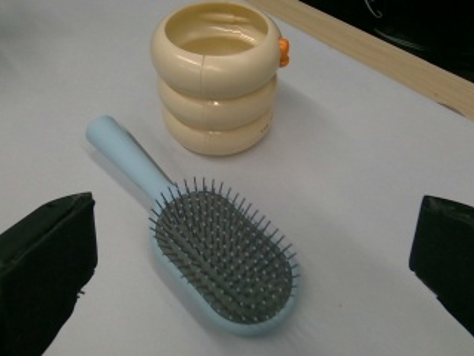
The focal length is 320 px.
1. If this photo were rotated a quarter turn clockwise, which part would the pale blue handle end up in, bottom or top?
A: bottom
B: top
B
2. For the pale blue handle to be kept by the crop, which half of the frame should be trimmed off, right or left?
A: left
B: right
B
